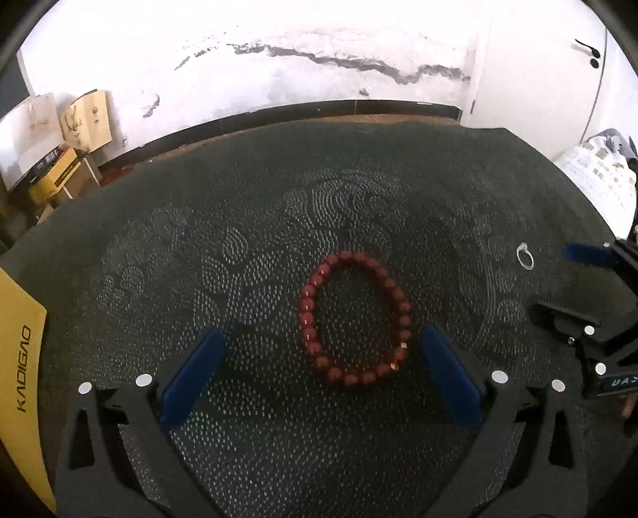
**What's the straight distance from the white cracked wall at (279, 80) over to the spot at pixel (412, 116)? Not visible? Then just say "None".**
About 87.9 centimetres.

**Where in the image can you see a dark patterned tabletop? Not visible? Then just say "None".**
(279, 223)

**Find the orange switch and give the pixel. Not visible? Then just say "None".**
None

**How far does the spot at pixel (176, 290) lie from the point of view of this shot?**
About 12.5 centimetres.

